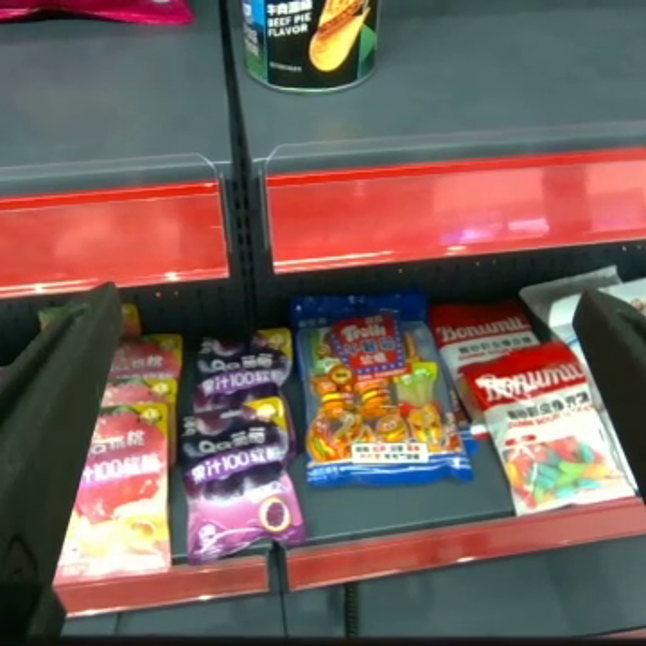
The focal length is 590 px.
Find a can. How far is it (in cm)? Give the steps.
Location: (311, 36)
Endpoints: (244, 46), (375, 46)
Size in the image = 375 - 244 = 131 px
Real size: about 6.2 cm
Depth = focal length * real size / size in the image = 590 * 6.2 / 131 = 27.9 cm
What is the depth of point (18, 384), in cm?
9.2
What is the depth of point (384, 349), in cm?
65.6
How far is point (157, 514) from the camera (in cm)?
55.2
